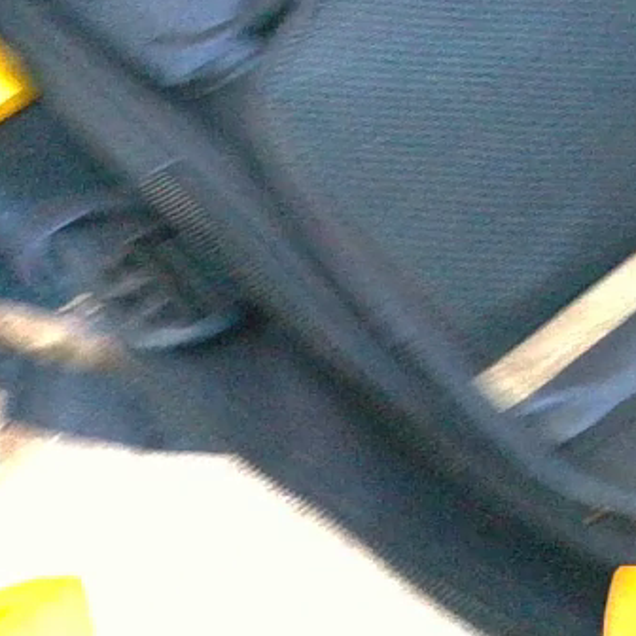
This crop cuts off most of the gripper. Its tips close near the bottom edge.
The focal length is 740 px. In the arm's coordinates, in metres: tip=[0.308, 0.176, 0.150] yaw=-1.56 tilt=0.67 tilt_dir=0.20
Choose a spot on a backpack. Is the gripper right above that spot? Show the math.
Backpack: at (566, 159)
Going straight down, the gripper lands at: (395, 556)
Offset right in the picture ≈ 0.040 m
Offset up in the picture ≈ 0.086 m
Picture right, in the arm's axes = (cos(yaw), sin(yaw)) = (cos(-1.56), sin(-1.56)) = (0.011, -1.000)
Picture up, in the arm's axes = (-sin(yaw), cos(yaw)) = (1.000, 0.011)
Move = offset right × picture right + offset up × picture up = 0.040 × (0.011, -1.000) + 0.086 × (1.000, 0.011) = (0.086, -0.039) m
Target = tip + move = (0.308, 0.176) + (0.086, -0.039) = (0.394, 0.137) m
Distance to move = √(0.086² + (-0.039)²) = 0.094 m
Lined up (within 0.02 m)? 0.094 ≥ 0.02, so no
